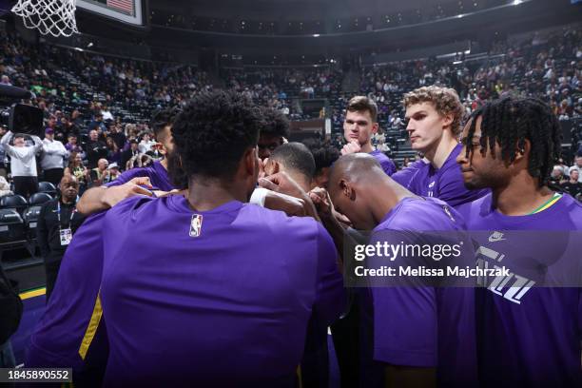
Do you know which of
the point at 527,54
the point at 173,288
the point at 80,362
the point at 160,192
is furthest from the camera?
the point at 527,54

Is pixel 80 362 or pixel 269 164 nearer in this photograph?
pixel 80 362

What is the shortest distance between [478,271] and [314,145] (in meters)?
1.49

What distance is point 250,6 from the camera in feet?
84.5

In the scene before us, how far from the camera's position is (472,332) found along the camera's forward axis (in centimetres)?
146

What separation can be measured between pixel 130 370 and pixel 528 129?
1.84 meters

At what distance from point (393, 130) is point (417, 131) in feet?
59.0

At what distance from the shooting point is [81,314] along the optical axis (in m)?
1.50

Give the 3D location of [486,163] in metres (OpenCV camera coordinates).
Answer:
(0.89, -0.14, 1.80)

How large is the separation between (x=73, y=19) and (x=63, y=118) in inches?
292

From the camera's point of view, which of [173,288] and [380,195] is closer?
[173,288]

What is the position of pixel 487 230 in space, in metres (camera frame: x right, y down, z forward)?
(0.86, 0.16, 1.74)

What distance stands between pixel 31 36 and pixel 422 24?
824 inches

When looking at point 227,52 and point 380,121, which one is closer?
point 380,121

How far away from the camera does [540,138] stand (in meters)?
1.76

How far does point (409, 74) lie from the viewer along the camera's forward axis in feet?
82.0

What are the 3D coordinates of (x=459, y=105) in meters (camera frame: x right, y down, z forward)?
(1.23, -0.65, 2.89)

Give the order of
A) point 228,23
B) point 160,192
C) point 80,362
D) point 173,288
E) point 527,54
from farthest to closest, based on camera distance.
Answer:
point 228,23
point 527,54
point 160,192
point 80,362
point 173,288

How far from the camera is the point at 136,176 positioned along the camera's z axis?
9.59ft

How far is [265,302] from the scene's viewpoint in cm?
113

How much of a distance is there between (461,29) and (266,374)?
27332 mm

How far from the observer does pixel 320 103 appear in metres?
24.7

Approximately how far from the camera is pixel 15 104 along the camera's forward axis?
259cm
